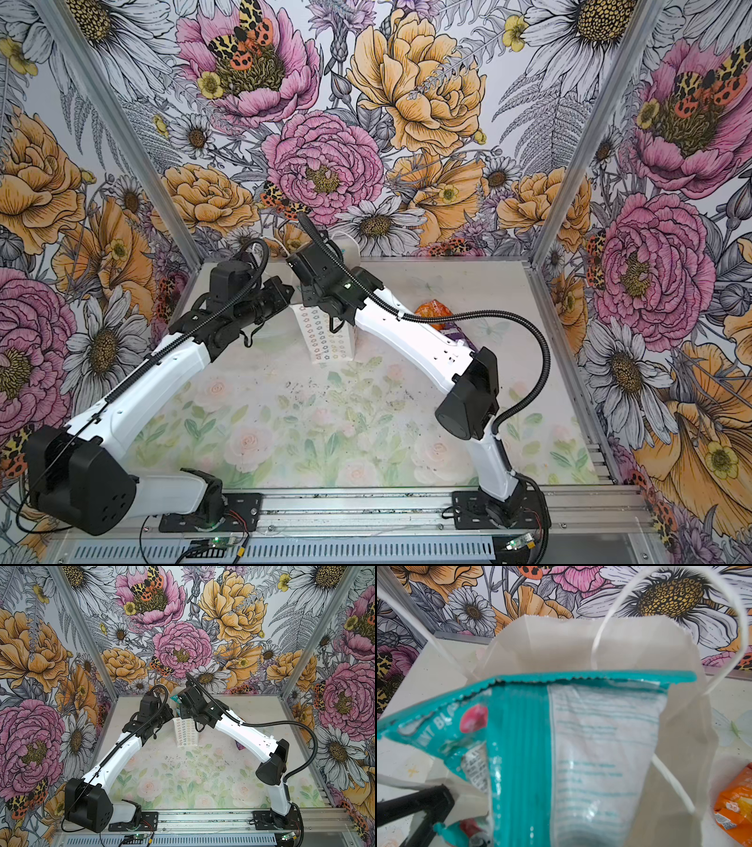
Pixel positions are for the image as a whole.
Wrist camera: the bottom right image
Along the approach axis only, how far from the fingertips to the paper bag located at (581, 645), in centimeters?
12

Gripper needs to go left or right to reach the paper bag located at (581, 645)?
right

